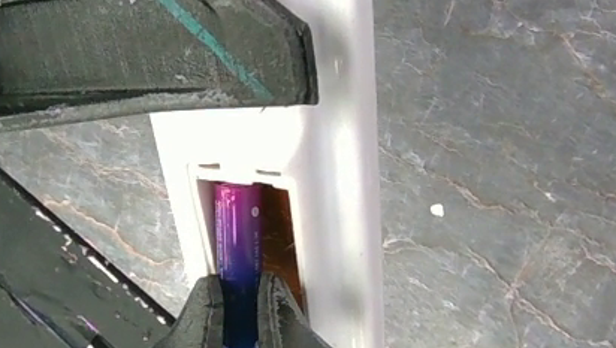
Between the spot at x=401, y=75 and the spot at x=36, y=100, the one lying at greater depth is the spot at x=401, y=75.
From the viewpoint of this photo, the spot at x=93, y=226 is 413 millimetres away.
The segment joining the spot at x=325, y=139 and the spot at x=401, y=75 has a length of 241 millimetres.
Comparing how far the spot at x=29, y=45 and the spot at x=565, y=208 are from the camera, the farther is the spot at x=565, y=208.
